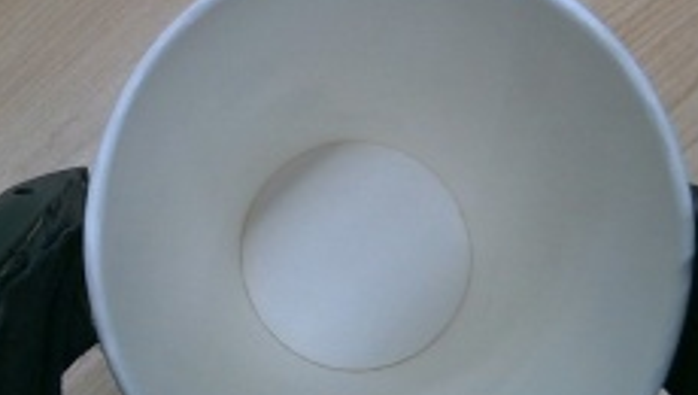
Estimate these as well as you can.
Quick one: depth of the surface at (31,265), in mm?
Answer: roughly 69 mm
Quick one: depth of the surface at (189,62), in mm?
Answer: roughly 78 mm
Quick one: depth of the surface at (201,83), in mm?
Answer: roughly 83 mm
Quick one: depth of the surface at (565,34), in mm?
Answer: roughly 80 mm
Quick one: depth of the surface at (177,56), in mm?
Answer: roughly 76 mm
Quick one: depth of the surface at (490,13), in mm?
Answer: roughly 84 mm
